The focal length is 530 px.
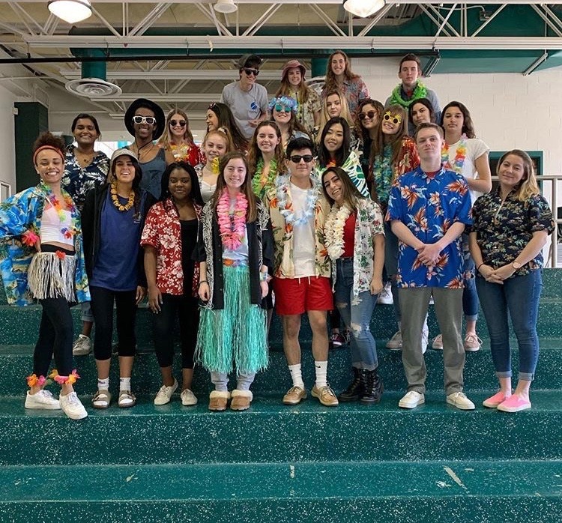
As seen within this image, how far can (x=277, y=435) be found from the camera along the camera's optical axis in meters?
2.74

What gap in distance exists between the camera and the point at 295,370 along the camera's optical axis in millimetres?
3012

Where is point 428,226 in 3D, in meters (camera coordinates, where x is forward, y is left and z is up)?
(2.88, -0.79, 0.19)

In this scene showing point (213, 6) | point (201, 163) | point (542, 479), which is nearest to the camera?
point (542, 479)

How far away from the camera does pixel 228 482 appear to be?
2.43 meters

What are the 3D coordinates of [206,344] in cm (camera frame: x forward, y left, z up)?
(288, 40, -45)

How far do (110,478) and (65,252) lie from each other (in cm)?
121

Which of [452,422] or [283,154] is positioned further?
[283,154]

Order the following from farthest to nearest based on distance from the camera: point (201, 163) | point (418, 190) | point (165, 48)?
point (165, 48) → point (201, 163) → point (418, 190)

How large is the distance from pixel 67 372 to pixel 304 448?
4.30 feet

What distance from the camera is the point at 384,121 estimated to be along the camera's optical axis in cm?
339

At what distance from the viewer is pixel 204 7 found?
22.4 ft

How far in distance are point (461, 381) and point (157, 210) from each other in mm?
1910

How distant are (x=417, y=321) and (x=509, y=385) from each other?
0.61 metres

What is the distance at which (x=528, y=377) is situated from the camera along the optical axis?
2.82 meters

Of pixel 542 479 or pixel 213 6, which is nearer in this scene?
pixel 542 479

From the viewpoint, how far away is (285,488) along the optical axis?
235cm

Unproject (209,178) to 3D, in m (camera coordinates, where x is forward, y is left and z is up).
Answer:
(3.38, 0.45, 0.52)

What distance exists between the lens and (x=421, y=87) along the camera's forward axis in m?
3.99

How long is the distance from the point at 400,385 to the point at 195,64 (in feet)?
26.3

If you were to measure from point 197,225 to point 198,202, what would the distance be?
0.16 meters

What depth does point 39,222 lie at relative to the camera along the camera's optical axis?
2887 mm

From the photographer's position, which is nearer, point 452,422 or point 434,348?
point 452,422
